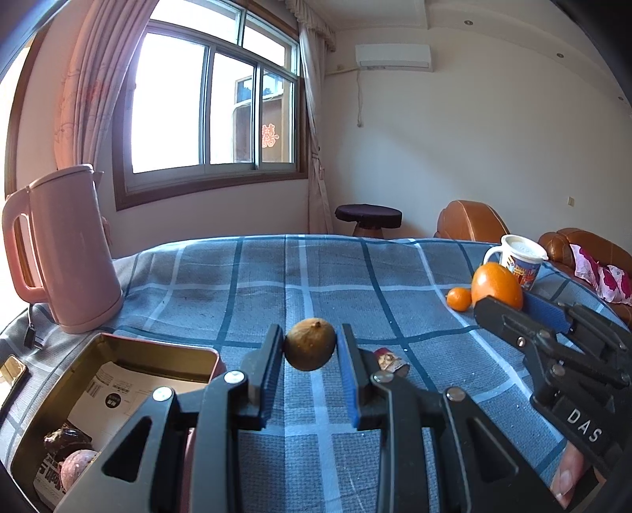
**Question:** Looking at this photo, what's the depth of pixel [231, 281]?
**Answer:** 335 mm

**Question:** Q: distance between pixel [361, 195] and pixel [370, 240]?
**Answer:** 2177 mm

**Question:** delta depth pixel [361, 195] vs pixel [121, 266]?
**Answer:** 2046 mm

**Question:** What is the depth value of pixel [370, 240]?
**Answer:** 407 mm

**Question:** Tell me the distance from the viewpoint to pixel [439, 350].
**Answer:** 229 mm

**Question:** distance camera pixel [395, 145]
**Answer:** 2060 mm

